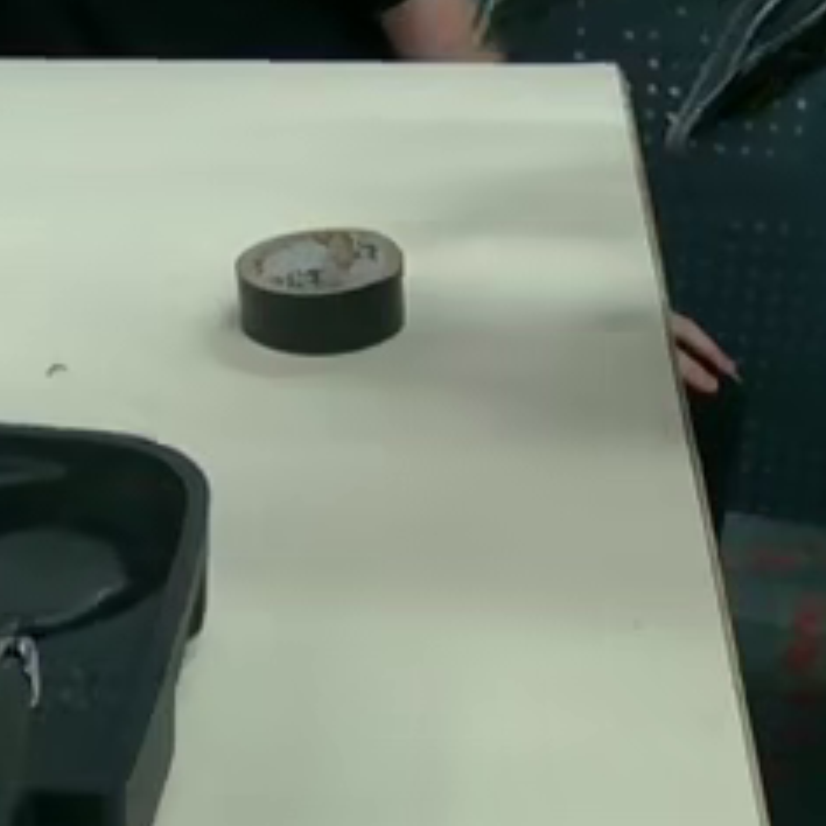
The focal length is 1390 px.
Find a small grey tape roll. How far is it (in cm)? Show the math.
Pixel: (323, 295)
Edges: (239, 292), (404, 292)
Size in pixels = 404 - 239 = 165 px
Actual size ~ 4.2 cm
Depth = focal length * actual size / size in pixels = 1390 * 4.2 / 165 = 35.4 cm
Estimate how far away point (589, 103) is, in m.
0.57
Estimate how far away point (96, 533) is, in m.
0.25
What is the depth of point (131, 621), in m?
0.22
